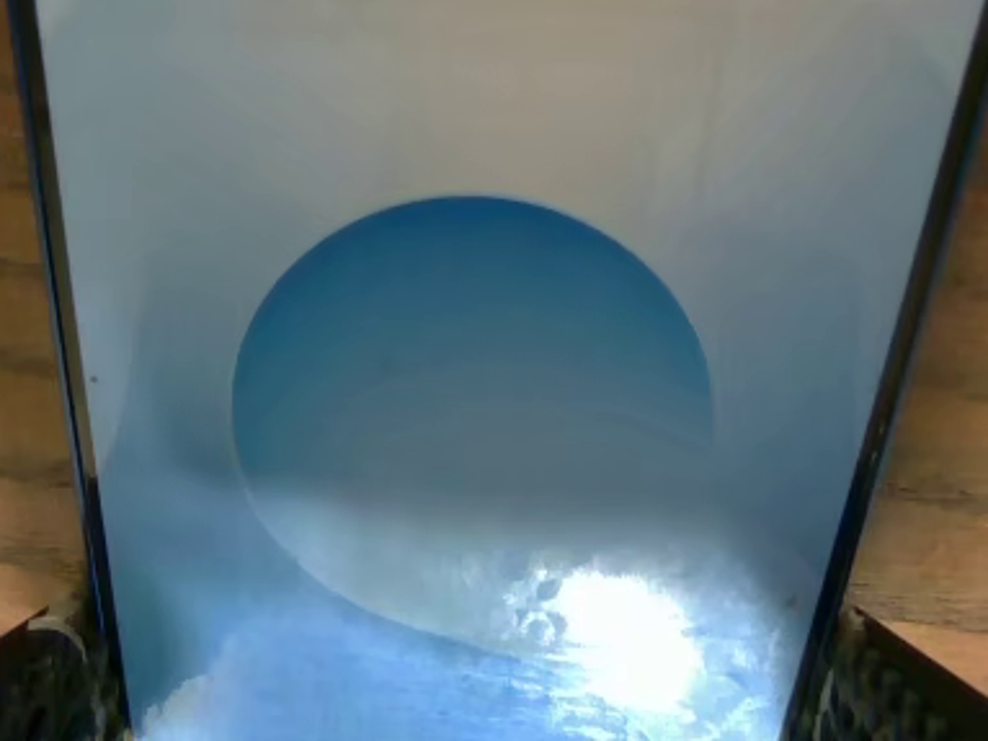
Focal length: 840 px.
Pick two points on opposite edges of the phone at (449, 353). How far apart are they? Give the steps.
Real size ≈ 7.6 cm
Edges: (63, 353), (909, 353)
Apparent size = 909 − 63 = 846 px
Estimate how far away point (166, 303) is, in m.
0.07
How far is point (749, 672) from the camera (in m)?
0.09
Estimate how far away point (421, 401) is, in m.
0.08
